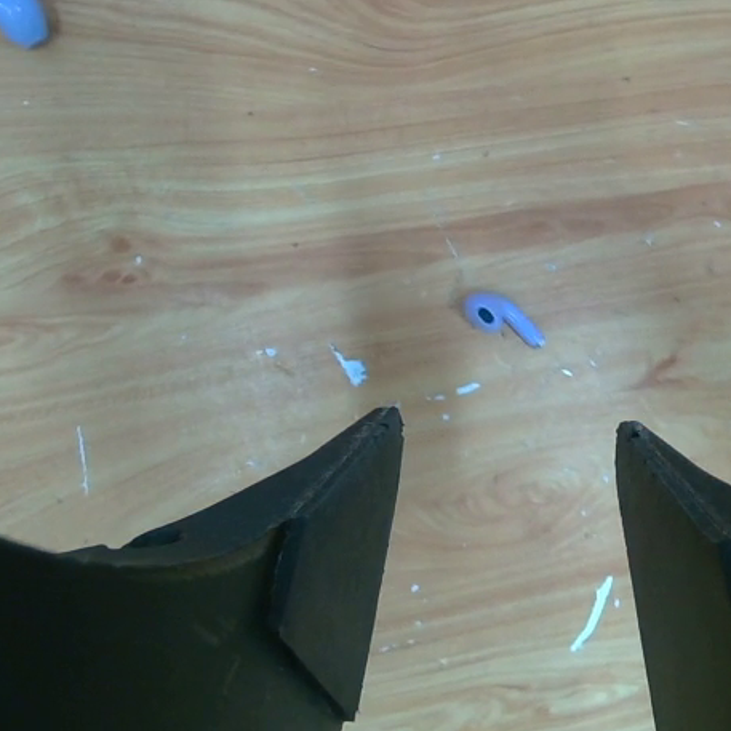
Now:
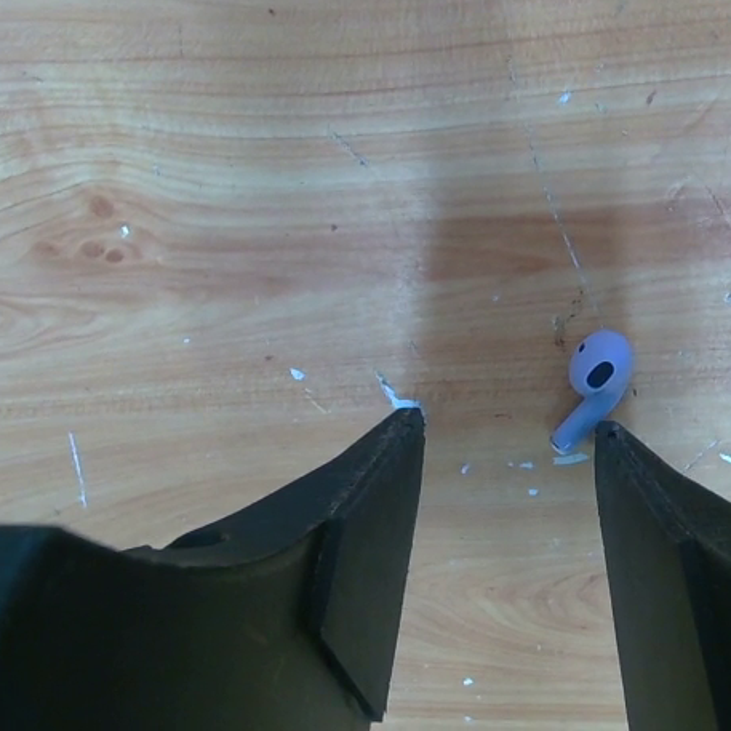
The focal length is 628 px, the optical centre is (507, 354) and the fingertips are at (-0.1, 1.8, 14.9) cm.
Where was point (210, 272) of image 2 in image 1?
[204, 284]
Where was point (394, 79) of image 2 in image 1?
[331, 150]
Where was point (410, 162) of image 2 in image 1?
[344, 200]
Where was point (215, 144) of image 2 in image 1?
[210, 196]
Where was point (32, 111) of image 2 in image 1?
[71, 181]
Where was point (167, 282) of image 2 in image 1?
[170, 294]
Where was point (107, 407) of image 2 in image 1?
[114, 398]
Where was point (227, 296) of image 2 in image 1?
[218, 300]
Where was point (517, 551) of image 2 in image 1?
[439, 466]
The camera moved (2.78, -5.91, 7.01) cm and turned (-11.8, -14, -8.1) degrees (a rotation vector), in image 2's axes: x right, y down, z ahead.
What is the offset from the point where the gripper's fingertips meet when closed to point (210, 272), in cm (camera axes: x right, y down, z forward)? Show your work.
In image 1: (204, 284)
Lens distortion: small
Corrected for the turn = (204, 284) rotated by (11.8, 14, 8.1) degrees = (387, 128)
Shift in x = 387 - 210 = 177 px
Pixels from centre = 387 - 507 = -120 px
Depth = (focal length * move right - pixels from centre * move ahead) / shift = (628 * 2.78 - (-120) * 7.01) / 177 = (1745.84 - (-841.2)) / 177 = 2587.04 / 177 = 14.6 cm
Right of the camera = (x - centre x) * depth / focal length = (210 - 507) * 14.6 / 628 = -6.9 cm
Down from the camera = (y - centre y) * depth / focal length = (272 - 354) * 14.6 / 628 = -1.9 cm
Offset = (right, down, depth) - fingertips = (-6.9, -1.9, 14.6) - (-0.1, 1.8, 14.9) = (-6.8, -3.7, -0.3) cm
Between the fingers? no
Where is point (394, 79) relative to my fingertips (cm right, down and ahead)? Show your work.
In image 1: (331, 150)
Lens distortion: small
Corrected for the turn = (331, 150) rotated by (11.8, 14, 8.1) degrees = (521, -10)
Shift in x = 521 - 394 = 127 px
Pixels from centre = 521 - 507 = 14 px
Depth = (focal length * move right - pixels from centre * move ahead) / shift = (628 * 2.78 - 14 * 7.01) / 127 = (1745.84 - 98.14) / 127 = 1647.7 / 127 = 13.0 cm
Right of the camera = (x - centre x) * depth / focal length = (394 - 507) * 13.0 / 628 = -2.3 cm
Down from the camera = (y - centre y) * depth / focal length = (79 - 354) * 13.0 / 628 = -5.7 cm
Offset = (right, down, depth) - fingertips = (-2.3, -5.7, 13.0) - (-0.1, 1.8, 14.9) = (-2.2, -7.5, -1.9) cm
Between the fingers? no
